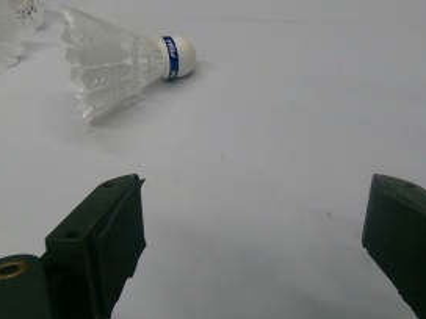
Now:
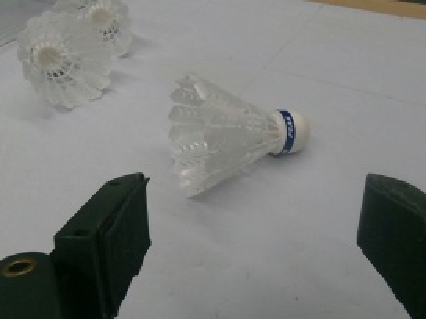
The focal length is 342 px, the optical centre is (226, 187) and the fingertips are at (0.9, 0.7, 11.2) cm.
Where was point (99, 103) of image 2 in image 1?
[15, 69]
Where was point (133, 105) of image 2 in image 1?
[46, 65]
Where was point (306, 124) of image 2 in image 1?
[189, 46]
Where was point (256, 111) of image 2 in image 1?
[139, 39]
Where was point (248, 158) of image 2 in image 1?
[140, 83]
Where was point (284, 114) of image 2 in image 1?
[165, 39]
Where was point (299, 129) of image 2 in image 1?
[182, 50]
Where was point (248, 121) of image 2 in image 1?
[133, 49]
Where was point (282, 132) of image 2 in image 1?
[165, 53]
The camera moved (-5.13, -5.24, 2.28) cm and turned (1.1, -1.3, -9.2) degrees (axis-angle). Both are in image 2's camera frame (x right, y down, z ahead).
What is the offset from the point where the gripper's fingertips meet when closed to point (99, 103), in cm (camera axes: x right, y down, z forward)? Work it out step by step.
Match in image 1: (15, 69)
Lens distortion: small
Corrected for the turn = (15, 69) rotated by (-1.1, 1.3, 9.2) degrees = (47, 47)
Parallax in y = 47 − 103 = -56 px
Pixels from centre = 47 − 187 = -140 px
Depth = (focal length × move down − pixels from centre × move ahead) ÷ parallax = (342 × (-5.24) − (-140) × 2.28) ÷ (-56) = (-1792.08 − (-319.2)) ÷ (-56) = -1472.88 ÷ (-56) = 26.3 cm
Right of the camera = (x − centre x) × depth ÷ focal length = (99 − 226) × 26.3 ÷ 342 = -9.8 cm
Down from the camera = (y − centre y) × depth ÷ focal length = (103 − 187) × 26.3 ÷ 342 = -6.5 cm
Offset = (right, down, depth) − fingertips = (-9.8, -6.5, 26.3) − (0.9, 0.7, 11.2) = (-10.7, -7.2, 15.1) cm
Between the fingers? no
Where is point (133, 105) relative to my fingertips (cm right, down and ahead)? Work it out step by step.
Match in image 1: (46, 65)
Lens distortion: small
Corrected for the turn = (46, 65) rotated by (-1.1, 1.3, 9.2) degrees = (78, 48)
Parallax in y = 48 − 105 = -57 px
Pixels from centre = 48 − 187 = -139 px
Depth = (focal length × move down − pixels from centre × move ahead) ÷ parallax = (342 × (-5.24) − (-139) × 2.28) ÷ (-57) = (-1792.08 − (-316.92)) ÷ (-57) = -1475.16 ÷ (-57) = 25.9 cm
Right of the camera = (x − centre x) × depth ÷ focal length = (133 − 226) × 25.9 ÷ 342 = -7.0 cm
Down from the camera = (y − centre y) × depth ÷ focal length = (105 − 187) × 25.9 ÷ 342 = -6.2 cm
Offset = (right, down, depth) − fingertips = (-7.0, -6.2, 25.9) − (0.9, 0.7, 11.2) = (-7.9, -6.9, 14.7) cm
Between the fingers? no
